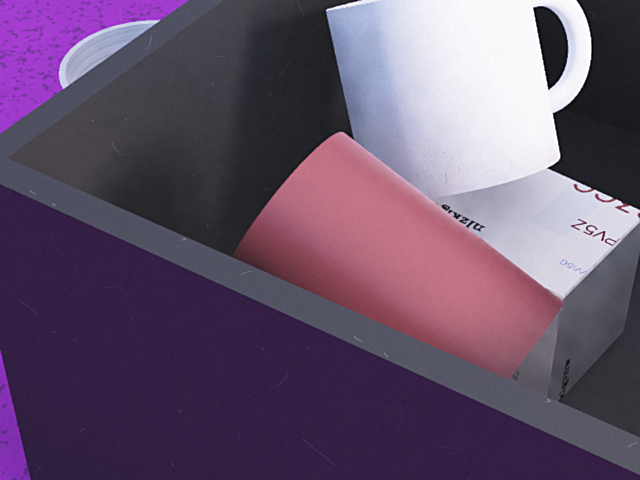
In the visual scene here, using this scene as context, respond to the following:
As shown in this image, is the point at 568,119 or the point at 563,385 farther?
the point at 568,119

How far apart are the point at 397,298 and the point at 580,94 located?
0.346m

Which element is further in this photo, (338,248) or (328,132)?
(328,132)

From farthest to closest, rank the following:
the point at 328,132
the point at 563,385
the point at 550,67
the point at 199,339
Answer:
1. the point at 550,67
2. the point at 328,132
3. the point at 563,385
4. the point at 199,339

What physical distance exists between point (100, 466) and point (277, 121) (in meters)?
0.179

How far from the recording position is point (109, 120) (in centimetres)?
47.9

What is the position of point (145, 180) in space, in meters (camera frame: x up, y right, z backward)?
(0.024, -0.069, -0.514)

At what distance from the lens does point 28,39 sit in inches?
31.99

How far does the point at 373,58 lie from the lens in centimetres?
50.7

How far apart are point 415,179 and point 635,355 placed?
158mm

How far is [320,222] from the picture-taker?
43.2cm

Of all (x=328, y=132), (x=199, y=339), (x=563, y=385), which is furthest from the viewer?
(x=328, y=132)

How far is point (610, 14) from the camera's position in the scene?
0.694 metres

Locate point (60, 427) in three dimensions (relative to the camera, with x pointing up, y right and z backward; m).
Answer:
(-0.072, -0.100, -0.500)

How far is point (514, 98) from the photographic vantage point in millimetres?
507

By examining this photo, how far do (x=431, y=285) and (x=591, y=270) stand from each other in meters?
0.131

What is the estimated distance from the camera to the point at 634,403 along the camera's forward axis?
57.5 centimetres

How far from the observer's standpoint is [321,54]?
60.2 cm

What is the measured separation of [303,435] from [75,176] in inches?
5.33

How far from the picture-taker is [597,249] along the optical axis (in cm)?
54.4

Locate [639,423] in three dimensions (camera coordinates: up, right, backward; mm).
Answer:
(-80, 139, -566)

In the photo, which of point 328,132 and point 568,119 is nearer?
point 328,132

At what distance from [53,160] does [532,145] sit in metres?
0.187
